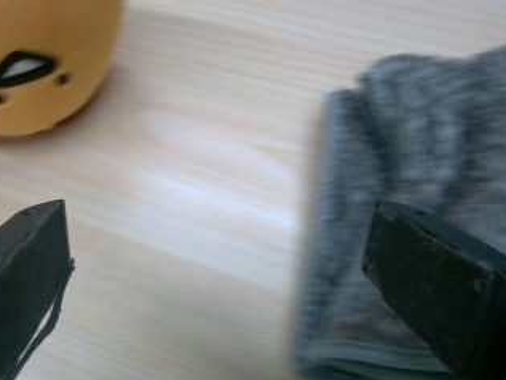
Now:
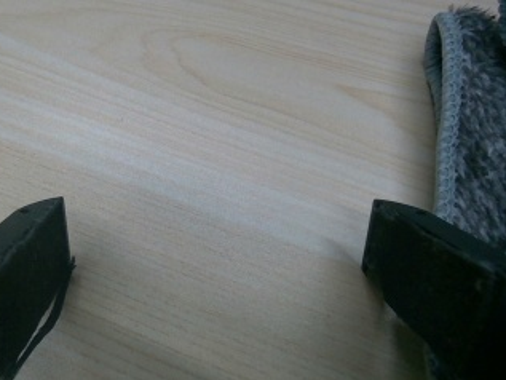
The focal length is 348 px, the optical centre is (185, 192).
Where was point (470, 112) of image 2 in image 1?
[341, 171]
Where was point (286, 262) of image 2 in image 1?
[211, 283]
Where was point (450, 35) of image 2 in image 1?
[331, 113]
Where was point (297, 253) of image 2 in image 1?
[219, 276]
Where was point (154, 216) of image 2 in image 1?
[117, 252]
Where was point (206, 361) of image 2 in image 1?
[152, 355]
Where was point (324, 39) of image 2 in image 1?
[251, 107]
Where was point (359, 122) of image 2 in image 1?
[272, 174]
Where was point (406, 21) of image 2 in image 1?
[315, 90]
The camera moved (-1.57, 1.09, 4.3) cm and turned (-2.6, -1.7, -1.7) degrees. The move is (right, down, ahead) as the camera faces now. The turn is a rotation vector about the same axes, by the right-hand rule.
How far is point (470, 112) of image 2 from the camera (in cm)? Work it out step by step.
In image 1: (341, 171)
Lens distortion: small
Corrected for the turn = (341, 171) rotated by (2.6, 1.7, 1.7) degrees = (355, 160)
Disparity in x = 355 − 470 = -115 px
Pixels from centre = 355 − 185 = 170 px
Depth = (focal length × move right − pixels from centre × move ahead) / disparity = (348 × (-1.57) − 170 × 4.3) / (-115) = (-546.36 − 731) / (-115) = -1277.36 / (-115) = 11.1 cm
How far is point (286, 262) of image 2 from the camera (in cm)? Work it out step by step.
In image 1: (211, 283)
Lens distortion: small
Corrected for the turn = (211, 283) rotated by (2.6, 1.7, 1.7) degrees = (219, 267)
Disparity in x = 219 − 286 = -67 px
Pixels from centre = 219 − 185 = 34 px
Depth = (focal length × move right − pixels from centre × move ahead) / disparity = (348 × (-1.57) − 34 × 4.3) / (-67) = (-546.36 − 146.2) / (-67) = -692.56 / (-67) = 10.3 cm
